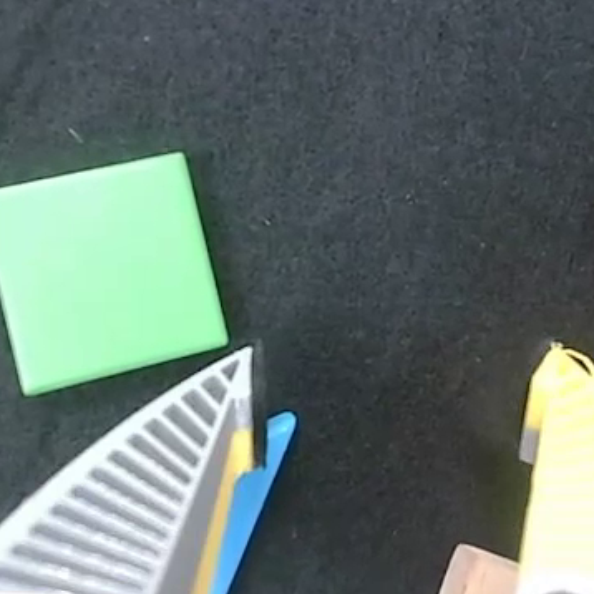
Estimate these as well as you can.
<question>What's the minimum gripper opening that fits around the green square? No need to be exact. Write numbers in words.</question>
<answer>Three centimetres.</answer>
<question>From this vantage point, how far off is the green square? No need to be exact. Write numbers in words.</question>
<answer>Thirteen centimetres.</answer>
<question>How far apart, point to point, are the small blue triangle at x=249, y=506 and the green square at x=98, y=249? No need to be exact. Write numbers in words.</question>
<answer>Five centimetres.</answer>
